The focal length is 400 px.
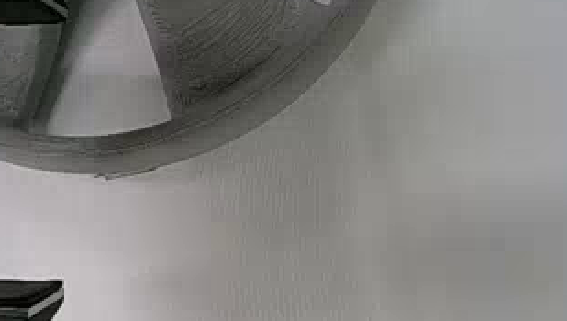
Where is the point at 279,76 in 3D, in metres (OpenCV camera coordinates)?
(-0.002, -0.034, 0.161)

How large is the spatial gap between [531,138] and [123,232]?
0.696 feet

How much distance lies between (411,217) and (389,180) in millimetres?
21

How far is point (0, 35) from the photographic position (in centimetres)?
18.4

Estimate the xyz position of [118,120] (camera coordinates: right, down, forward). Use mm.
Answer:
(-88, -22, 204)

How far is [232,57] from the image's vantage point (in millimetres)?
192

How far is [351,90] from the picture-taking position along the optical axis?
208mm

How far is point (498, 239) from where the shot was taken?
20.2 cm

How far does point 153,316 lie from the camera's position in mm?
201

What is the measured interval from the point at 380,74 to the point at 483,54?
52mm

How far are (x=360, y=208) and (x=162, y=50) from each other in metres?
0.13

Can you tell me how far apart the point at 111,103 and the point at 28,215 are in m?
0.08

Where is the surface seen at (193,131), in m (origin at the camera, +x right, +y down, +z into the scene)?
(-0.038, -0.012, 0.163)

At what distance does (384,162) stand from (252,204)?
7.0 cm

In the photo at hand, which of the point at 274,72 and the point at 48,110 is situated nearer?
the point at 274,72

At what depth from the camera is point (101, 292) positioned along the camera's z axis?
20.2 centimetres

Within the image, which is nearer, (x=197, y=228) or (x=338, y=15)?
(x=338, y=15)

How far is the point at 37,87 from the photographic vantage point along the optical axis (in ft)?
0.65

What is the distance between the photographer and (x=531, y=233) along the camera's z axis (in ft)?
0.66

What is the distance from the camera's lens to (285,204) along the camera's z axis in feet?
0.67

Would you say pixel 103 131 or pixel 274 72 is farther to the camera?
pixel 103 131
